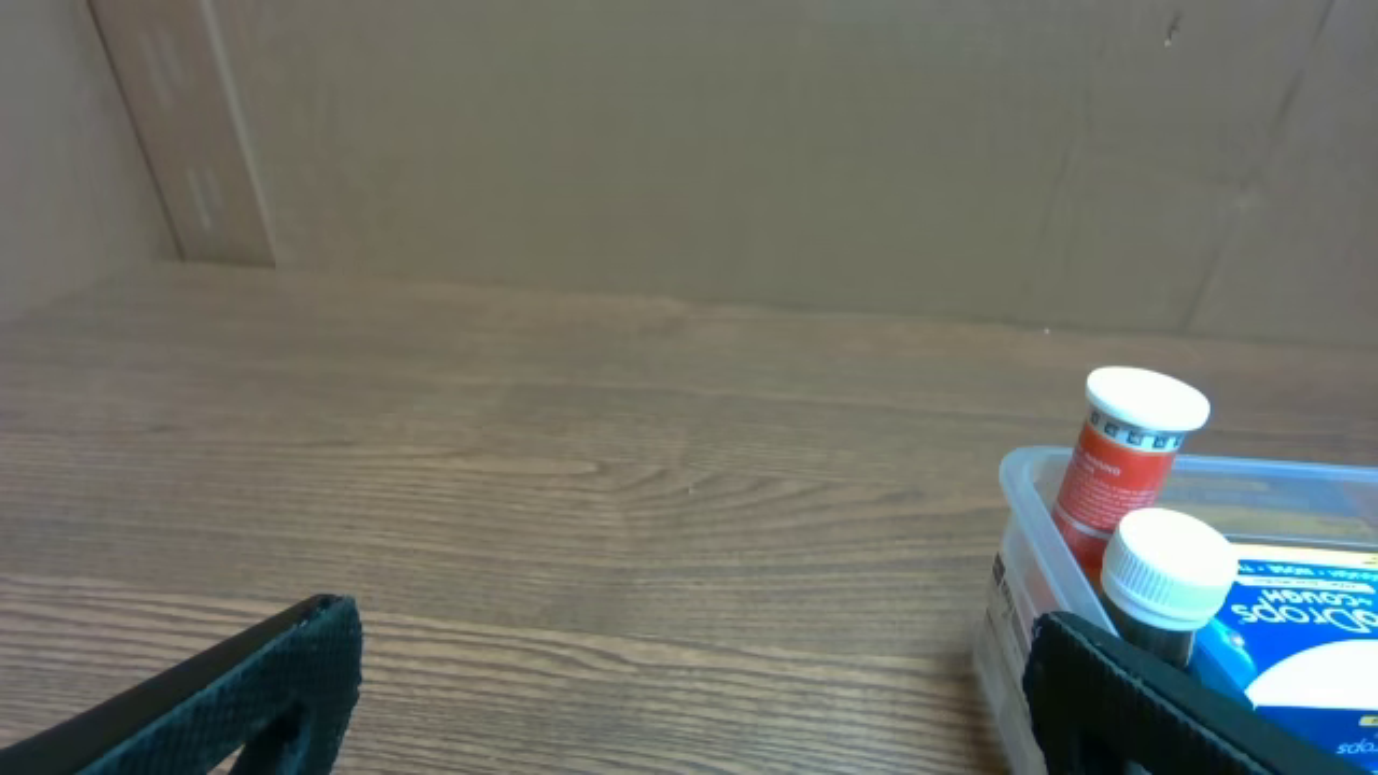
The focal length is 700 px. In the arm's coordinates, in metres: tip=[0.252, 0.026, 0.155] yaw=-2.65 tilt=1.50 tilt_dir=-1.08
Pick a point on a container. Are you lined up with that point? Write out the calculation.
Container: pixel (1256, 496)
Spot straight below the gripper: below the picture
Error right in the picture ≈ 0.217 m
Error up in the picture ≈ 0.141 m
Picture right, in the arm's axes = (cos(yaw), sin(yaw)) = (cos(-2.65), sin(-2.65)) = (-0.882, -0.472)
Picture up, in the arm's axes = (-sin(yaw), cos(yaw)) = (0.472, -0.882)
Move = error right · picture right + error up · picture up = 0.217 · (-0.882, -0.472) + 0.141 · (0.472, -0.882) = (-0.125, -0.227) m
New position = tip + move = (0.252, 0.026) + (-0.125, -0.227) = (0.127, -0.201) m
Length of the move = √((-0.125)² + (-0.227)²) = 0.259 m
Lined up (within 0.02 m)? 0.259 ≥ 0.02, so no
